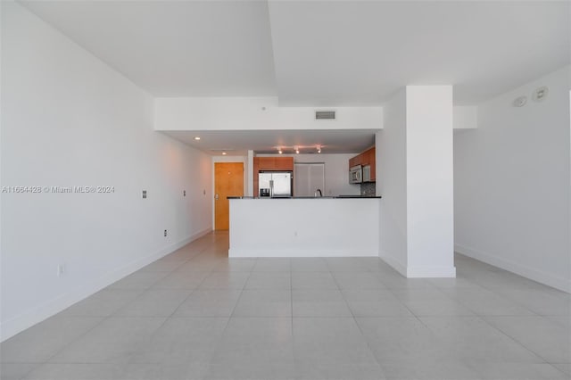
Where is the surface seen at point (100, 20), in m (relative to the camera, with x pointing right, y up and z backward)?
(-1.72, 1.58, -2.34)

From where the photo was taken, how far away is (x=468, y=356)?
69.5 inches

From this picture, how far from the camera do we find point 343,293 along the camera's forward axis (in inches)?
114

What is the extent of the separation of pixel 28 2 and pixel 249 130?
2.78m

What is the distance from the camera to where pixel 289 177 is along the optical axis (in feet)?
21.8

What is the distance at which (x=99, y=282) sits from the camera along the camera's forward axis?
2984mm

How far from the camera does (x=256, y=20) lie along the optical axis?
2.32 meters

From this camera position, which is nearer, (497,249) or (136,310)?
(136,310)

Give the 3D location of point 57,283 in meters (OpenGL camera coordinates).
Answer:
(-2.22, -0.91, -2.46)

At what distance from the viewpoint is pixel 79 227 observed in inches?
108

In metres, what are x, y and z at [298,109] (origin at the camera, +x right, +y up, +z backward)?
(0.22, 1.39, -4.32)

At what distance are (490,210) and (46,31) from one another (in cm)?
605

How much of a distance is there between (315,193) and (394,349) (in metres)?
5.37

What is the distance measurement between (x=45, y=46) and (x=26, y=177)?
1.25m

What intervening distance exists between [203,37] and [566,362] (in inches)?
157

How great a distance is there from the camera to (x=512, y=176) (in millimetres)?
3621

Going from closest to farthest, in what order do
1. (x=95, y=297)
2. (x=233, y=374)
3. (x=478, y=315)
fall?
(x=233, y=374), (x=478, y=315), (x=95, y=297)

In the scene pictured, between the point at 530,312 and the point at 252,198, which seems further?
the point at 252,198

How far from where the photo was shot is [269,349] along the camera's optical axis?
6.11ft

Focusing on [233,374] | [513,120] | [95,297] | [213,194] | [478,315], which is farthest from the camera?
[213,194]

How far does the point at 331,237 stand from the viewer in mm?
4613

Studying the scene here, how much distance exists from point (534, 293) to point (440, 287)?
97 centimetres

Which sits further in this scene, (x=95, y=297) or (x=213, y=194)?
(x=213, y=194)
